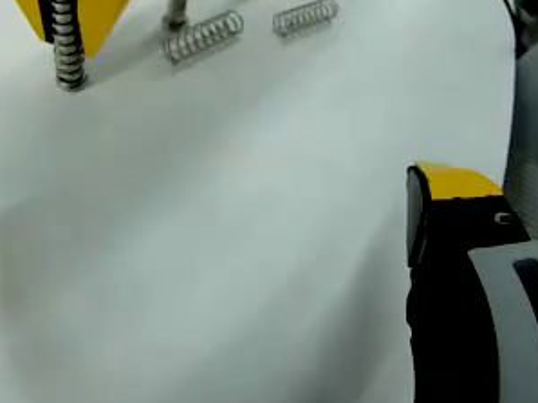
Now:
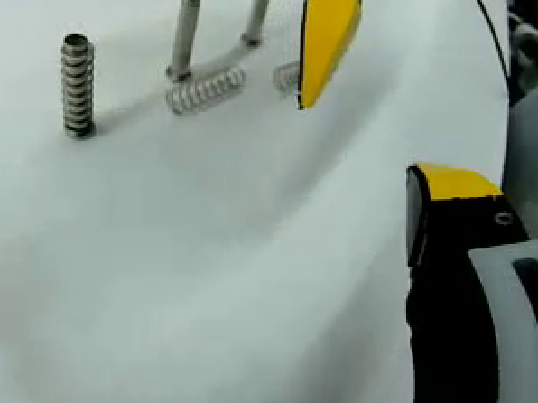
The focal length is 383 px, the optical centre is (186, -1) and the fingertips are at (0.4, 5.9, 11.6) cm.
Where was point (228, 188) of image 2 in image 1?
[228, 140]
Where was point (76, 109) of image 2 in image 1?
[68, 59]
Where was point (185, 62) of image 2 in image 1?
[180, 9]
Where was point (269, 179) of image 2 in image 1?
[271, 132]
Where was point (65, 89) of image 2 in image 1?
[56, 39]
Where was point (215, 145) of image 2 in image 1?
[214, 94]
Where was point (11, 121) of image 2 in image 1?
[4, 79]
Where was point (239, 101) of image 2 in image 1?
[238, 49]
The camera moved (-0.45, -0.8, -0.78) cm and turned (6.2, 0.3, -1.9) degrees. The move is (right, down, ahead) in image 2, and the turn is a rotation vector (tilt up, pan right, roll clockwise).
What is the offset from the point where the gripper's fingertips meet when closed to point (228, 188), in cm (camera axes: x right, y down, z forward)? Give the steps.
In image 1: (228, 140)
Lens distortion: too large to triangulate
Depth ≈ 17.5 cm
Right of the camera ≈ 2.1 cm
Down from the camera ≈ 9.5 cm
From the fingertips = (right, down, depth) - fingertips = (2.1, 9.5, 17.5) - (0.4, 5.9, 11.6) = (1.7, 3.6, 5.9) cm
Between the fingers? no
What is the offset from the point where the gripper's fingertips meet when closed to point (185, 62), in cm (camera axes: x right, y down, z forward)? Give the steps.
In image 1: (180, 9)
Lens distortion: too large to triangulate
Depth ≈ 24.0 cm
Right of the camera = (x - centre x) · depth / focal length = (185 - 186) · 24.0 / 383 = -0.1 cm
Down from the camera = (y - centre y) · depth / focal length = (62 - (-1)) · 24.0 / 383 = 3.9 cm
From the fingertips = (right, down, depth) - fingertips = (-0.1, 3.9, 24.0) - (0.4, 5.9, 11.6) = (-0.5, -2.0, 12.4) cm
Between the fingers? no
